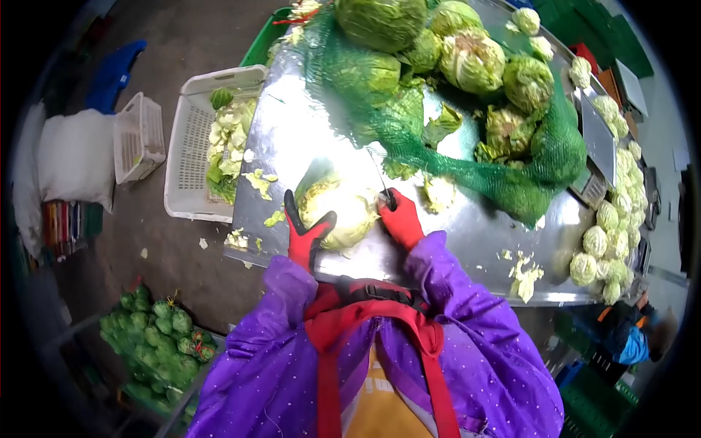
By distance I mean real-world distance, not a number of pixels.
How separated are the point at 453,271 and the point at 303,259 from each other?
25.7 cm

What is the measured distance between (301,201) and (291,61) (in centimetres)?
37.0

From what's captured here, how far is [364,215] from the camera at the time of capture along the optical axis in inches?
15.44

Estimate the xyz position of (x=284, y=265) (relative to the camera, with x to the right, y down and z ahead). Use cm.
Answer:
(-11.0, 7.3, 34.7)

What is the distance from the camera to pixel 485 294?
32.1 centimetres

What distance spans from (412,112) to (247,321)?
54.6 centimetres

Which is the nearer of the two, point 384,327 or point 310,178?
point 384,327

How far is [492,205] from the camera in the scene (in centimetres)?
49.9

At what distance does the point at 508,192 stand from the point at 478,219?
11.7 cm

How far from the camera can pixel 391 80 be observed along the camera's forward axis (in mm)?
363

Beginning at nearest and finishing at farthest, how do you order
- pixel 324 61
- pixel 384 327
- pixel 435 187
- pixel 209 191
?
pixel 384 327, pixel 324 61, pixel 435 187, pixel 209 191

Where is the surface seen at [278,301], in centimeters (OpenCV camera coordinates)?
(-11.8, 12.8, 33.1)

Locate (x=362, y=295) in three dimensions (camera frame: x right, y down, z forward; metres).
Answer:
(0.017, 0.131, 0.379)

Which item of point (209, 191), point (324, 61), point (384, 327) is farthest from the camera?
point (209, 191)

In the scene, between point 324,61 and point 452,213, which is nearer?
point 324,61

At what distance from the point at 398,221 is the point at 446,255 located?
0.365 ft

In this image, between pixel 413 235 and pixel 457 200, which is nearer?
pixel 413 235

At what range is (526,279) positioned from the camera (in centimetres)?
50.8

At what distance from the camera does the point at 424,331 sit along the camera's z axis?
257mm

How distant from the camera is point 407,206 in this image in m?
0.437

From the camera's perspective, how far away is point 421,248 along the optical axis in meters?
0.379

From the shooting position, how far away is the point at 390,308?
25.5cm

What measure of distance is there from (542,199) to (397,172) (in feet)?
1.120
